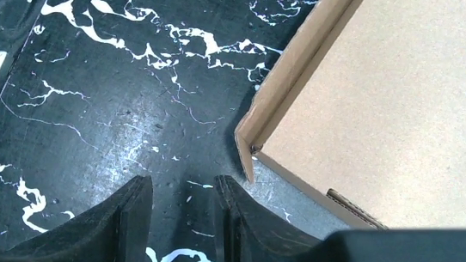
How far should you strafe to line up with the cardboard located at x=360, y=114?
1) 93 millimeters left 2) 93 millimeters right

2

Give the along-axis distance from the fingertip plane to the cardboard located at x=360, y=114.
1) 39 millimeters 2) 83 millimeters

1

